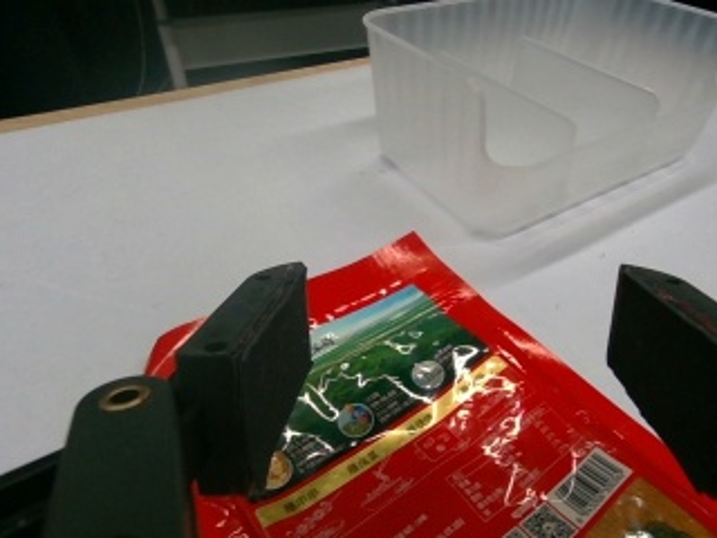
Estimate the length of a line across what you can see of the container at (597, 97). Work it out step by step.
Actual size ~ 22.8 cm
Edges: (377, 117), (706, 117)
Apparent size = 706 - 377 = 329 px
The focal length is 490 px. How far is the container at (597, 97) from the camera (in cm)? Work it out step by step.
Depth = focal length * actual size / apparent size = 490 * 22.8 / 329 = 34.0 cm
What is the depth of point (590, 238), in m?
0.29
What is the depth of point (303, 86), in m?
0.44
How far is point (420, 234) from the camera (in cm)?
28.7
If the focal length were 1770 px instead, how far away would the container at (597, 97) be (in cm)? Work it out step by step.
Depth = focal length * actual size / apparent size = 1770 * 22.8 / 329 = 122.7 cm
